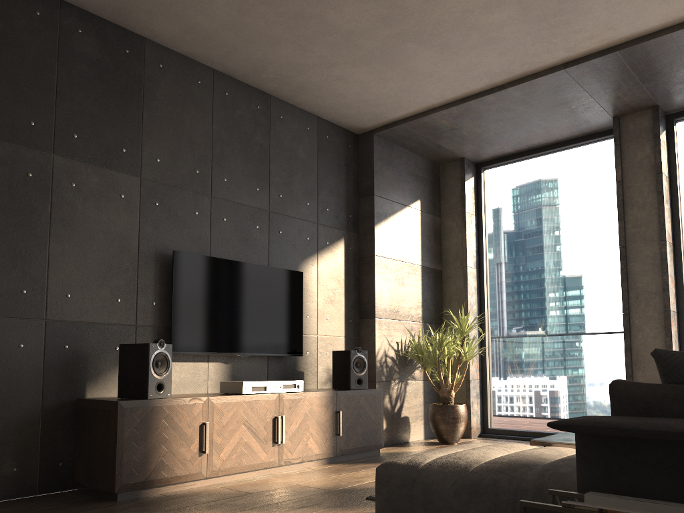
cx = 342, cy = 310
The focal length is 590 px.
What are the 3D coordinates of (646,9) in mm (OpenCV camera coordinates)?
(1995, -1969, 3860)

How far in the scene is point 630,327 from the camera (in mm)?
5196

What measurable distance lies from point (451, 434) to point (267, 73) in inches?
141

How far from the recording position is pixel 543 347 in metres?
5.98

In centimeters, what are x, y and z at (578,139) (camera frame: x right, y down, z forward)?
(234, -170, 585)

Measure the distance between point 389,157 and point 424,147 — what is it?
1.45 ft

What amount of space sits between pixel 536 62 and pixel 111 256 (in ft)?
11.3

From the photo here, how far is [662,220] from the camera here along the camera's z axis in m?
5.05

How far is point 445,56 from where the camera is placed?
4.43m

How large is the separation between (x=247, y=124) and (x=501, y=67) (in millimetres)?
2058

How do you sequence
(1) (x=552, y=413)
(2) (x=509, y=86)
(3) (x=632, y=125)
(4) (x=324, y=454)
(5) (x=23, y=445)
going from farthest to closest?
(1) (x=552, y=413) > (3) (x=632, y=125) > (2) (x=509, y=86) > (4) (x=324, y=454) > (5) (x=23, y=445)

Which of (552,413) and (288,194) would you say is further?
(552,413)

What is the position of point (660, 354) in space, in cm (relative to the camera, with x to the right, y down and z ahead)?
(97, 13, 179)

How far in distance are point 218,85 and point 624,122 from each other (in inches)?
142

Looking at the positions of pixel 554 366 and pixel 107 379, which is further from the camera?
pixel 554 366

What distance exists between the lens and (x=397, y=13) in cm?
389

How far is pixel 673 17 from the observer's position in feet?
12.9

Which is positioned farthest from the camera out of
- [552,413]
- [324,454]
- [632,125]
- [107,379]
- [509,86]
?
[552,413]

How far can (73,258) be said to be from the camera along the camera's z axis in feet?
12.0

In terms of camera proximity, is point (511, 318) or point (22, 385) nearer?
point (22, 385)

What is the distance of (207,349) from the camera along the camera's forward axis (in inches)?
168

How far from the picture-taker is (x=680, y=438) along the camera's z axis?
5.03 ft

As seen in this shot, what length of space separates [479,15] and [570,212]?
259cm
